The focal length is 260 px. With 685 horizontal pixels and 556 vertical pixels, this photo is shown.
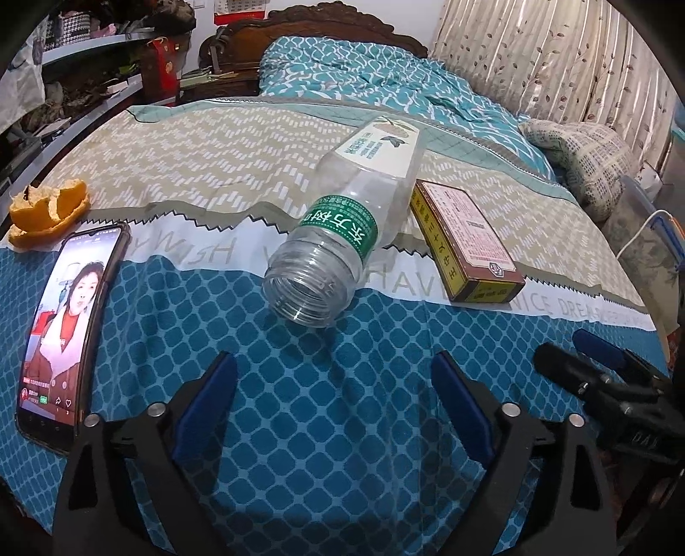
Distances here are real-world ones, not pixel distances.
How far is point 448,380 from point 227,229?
164 millimetres

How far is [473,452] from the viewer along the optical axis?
2.59 inches

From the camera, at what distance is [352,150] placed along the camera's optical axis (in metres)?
0.142

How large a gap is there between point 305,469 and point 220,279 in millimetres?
111

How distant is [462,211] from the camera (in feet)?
0.642

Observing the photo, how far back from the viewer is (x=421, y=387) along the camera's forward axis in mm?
126

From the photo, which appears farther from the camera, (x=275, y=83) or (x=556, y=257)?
(x=275, y=83)

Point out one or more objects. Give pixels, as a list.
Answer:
- phone [69, 334]
- empty clear plastic bottle [343, 231]
- clear storage box [651, 231]
- patterned pillow [595, 158]

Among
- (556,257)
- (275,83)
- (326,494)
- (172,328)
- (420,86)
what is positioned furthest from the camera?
(420,86)

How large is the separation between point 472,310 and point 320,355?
0.110m

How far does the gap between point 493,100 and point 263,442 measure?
208.5 cm

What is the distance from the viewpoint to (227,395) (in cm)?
9.9

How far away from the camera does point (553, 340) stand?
15.6 cm

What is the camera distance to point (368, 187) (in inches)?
5.23

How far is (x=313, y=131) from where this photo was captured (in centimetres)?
32.0

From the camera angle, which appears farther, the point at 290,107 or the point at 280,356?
the point at 290,107

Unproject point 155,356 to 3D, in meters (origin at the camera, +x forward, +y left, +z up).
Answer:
(0.110, 0.094, -0.036)

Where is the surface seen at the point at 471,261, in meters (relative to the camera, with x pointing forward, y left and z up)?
(0.156, -0.089, 0.017)
